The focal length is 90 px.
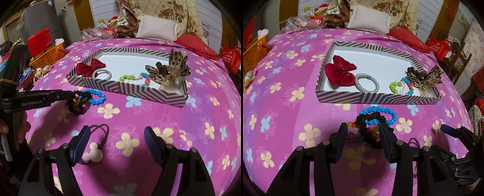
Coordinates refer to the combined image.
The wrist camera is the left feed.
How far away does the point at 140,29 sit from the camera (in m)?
0.688

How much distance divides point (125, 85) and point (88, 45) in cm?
70.4

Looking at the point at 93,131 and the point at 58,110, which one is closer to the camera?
the point at 93,131

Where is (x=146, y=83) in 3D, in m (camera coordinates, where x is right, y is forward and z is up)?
(0.075, 0.214, 0.049)

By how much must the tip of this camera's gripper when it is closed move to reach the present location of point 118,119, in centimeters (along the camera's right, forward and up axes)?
(0.3, 4.4, 0.5)

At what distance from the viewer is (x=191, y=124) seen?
0.136 m

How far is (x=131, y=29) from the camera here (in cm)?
69.3

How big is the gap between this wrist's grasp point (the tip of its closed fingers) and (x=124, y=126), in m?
0.036

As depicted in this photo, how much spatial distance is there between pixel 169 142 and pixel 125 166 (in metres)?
0.083

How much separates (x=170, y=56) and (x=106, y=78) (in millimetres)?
176

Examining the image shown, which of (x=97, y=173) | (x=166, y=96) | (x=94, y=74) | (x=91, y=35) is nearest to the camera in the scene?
(x=97, y=173)

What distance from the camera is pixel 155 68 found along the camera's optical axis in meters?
0.213

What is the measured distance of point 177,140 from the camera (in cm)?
12.5

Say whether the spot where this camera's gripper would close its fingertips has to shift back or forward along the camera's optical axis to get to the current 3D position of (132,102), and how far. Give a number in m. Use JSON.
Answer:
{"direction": "forward", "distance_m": 0.065}

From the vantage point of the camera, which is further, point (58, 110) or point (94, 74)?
point (94, 74)

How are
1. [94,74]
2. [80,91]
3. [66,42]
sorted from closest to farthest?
1. [80,91]
2. [94,74]
3. [66,42]

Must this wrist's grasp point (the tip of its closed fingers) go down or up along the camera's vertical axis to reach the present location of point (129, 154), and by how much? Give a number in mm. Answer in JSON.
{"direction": "down", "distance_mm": 45}

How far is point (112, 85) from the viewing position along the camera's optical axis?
0.199 meters

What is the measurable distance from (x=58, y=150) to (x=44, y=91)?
0.521ft

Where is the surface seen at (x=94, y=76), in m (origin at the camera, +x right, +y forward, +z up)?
(-0.066, 0.259, 0.079)

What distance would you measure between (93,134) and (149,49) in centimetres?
47.1

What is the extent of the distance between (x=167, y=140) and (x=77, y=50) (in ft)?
2.488

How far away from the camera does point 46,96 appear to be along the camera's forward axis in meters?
0.103

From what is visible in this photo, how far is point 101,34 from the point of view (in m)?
0.810

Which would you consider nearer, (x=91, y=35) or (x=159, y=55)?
(x=159, y=55)

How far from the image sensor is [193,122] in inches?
5.39

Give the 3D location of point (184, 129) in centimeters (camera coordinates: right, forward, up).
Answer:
(12.9, 13.4, -5.1)
